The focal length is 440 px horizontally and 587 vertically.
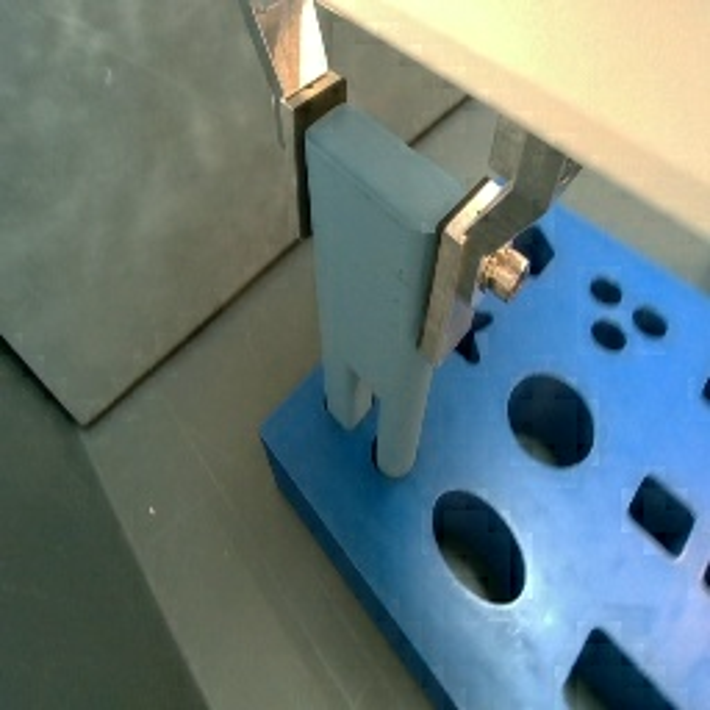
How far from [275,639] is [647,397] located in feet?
0.726

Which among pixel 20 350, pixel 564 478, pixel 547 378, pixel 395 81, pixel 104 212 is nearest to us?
pixel 564 478

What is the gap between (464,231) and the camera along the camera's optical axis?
0.361ft

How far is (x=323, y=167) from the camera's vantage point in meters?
0.132

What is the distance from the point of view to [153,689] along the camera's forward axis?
199 millimetres

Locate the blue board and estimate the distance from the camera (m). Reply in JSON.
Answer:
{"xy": [553, 556], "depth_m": 0.195}

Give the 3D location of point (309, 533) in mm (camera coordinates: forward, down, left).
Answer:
(259, 79, 22)

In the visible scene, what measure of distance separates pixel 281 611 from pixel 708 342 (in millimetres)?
265

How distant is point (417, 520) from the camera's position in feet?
0.679

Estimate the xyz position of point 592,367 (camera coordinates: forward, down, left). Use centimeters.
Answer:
(24.0, 0.4, -13.6)

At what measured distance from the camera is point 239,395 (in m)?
0.308

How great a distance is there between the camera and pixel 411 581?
0.194m

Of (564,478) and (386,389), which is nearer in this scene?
(386,389)

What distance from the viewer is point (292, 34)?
0.409 feet

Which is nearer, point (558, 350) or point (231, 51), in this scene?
point (558, 350)

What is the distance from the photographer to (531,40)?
0.068 meters

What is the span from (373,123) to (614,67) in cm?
8.1

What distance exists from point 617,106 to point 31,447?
0.947 ft
